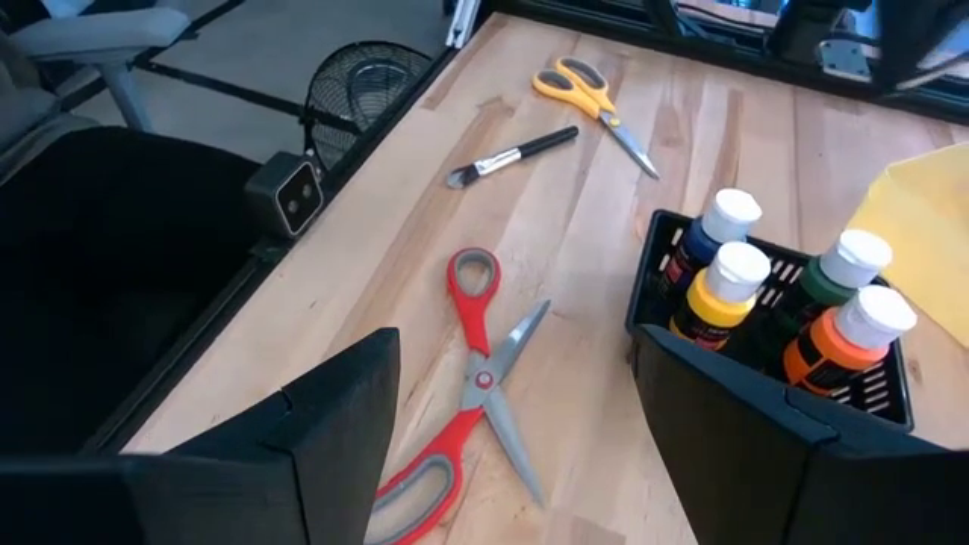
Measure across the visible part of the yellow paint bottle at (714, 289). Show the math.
Actual size ≈ 3.3 cm
Opposite edges: (694, 278), (750, 310)
Apparent size = √((750 - 694)² + (310 - 278)²) = 64 px
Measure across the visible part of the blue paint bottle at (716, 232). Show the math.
Actual size ≈ 8.3 cm
Opposite edges: (662, 297), (749, 194)
Apparent size = √((749 - 662)² + (297 - 194)²) = 135 px
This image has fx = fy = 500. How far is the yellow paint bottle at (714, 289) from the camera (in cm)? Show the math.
Depth = focal length × actual size / apparent size = 500 × 3.3 / 64 = 25.8 cm
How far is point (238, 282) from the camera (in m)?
0.34
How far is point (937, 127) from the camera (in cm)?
53.3
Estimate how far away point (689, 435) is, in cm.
9.1
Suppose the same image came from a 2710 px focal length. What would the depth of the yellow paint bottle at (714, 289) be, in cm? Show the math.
Depth = focal length × actual size / apparent size = 2710 × 3.3 / 64 = 139.7 cm
